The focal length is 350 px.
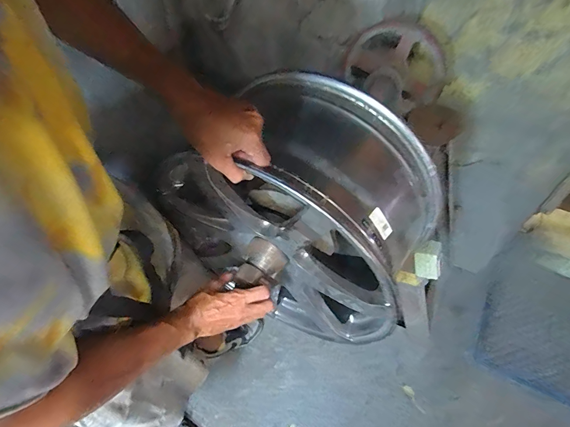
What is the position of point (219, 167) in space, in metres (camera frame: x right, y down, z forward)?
(-0.084, -0.057, 0.437)

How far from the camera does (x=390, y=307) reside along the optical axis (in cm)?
50.5

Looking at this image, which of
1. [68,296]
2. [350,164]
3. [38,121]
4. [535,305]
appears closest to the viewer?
[38,121]

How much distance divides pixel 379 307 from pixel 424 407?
0.831 metres

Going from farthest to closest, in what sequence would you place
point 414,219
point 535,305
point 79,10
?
point 535,305
point 414,219
point 79,10

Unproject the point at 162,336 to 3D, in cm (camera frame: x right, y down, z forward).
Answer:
(-16.4, 16.4, 44.3)

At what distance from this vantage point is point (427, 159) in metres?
0.567

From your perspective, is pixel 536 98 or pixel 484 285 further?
pixel 484 285

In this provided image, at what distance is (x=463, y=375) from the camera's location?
1.173 m

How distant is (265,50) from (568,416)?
148.2 centimetres

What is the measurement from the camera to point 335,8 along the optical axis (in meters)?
1.239

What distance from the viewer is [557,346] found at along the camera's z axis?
1.216 metres

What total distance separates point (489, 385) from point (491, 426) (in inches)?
4.80

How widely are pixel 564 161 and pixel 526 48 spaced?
384 millimetres

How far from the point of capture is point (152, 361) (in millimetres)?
420

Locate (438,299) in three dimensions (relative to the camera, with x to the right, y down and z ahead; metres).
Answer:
(0.517, 0.296, 1.209)

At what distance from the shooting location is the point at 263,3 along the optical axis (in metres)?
1.122

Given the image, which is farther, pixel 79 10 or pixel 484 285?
pixel 484 285

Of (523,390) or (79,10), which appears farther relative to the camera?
(523,390)

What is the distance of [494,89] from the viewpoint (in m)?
1.188

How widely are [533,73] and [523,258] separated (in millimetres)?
705

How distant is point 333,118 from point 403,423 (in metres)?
1.020

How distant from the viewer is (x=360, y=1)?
1173mm
